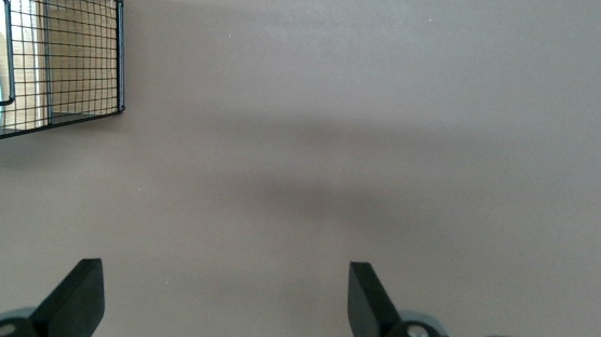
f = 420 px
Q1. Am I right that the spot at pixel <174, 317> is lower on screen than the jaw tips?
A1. Yep

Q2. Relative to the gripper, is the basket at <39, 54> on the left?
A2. Yep

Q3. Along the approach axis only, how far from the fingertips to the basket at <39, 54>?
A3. 0.254 m

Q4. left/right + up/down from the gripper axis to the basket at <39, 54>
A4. Left 0.198 m, up 0.095 m

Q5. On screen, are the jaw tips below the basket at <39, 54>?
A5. Yep

